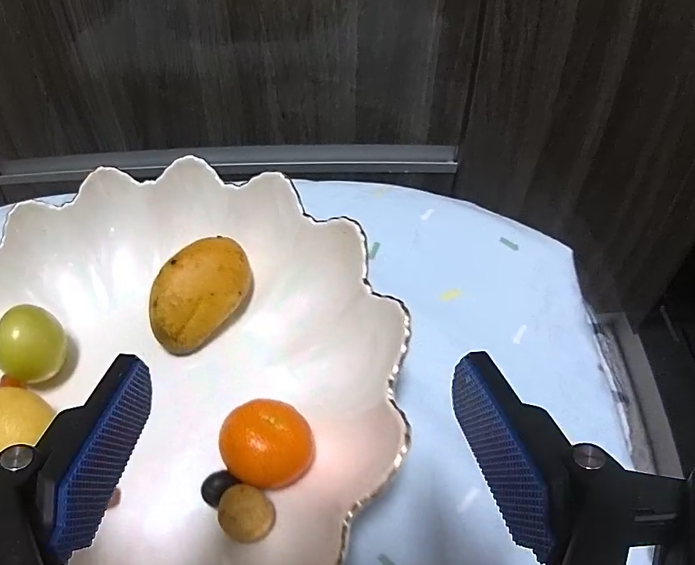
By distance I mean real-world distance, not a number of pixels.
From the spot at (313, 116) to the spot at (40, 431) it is 390 mm.
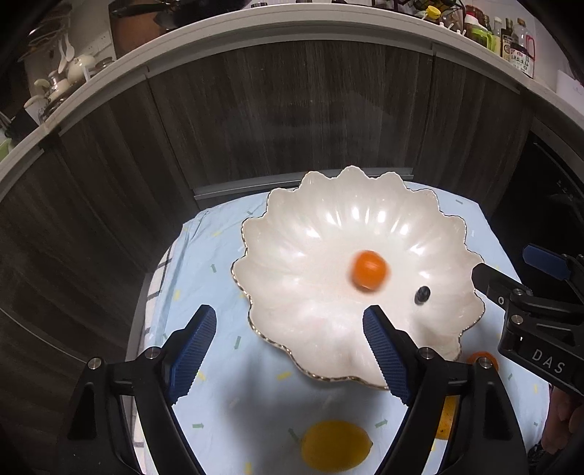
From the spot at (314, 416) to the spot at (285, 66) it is 523 mm.
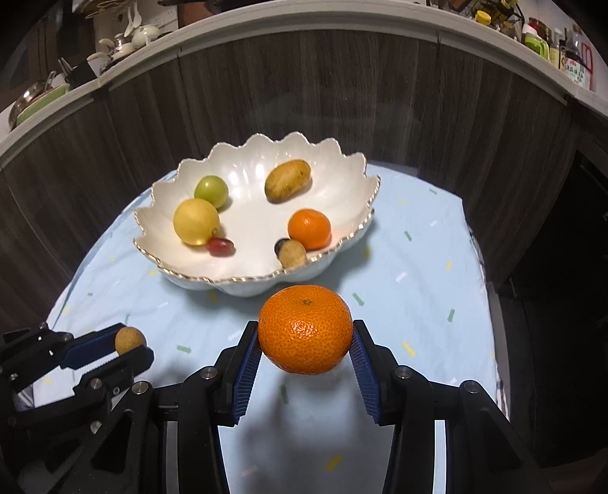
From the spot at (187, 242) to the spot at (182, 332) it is 105 mm.
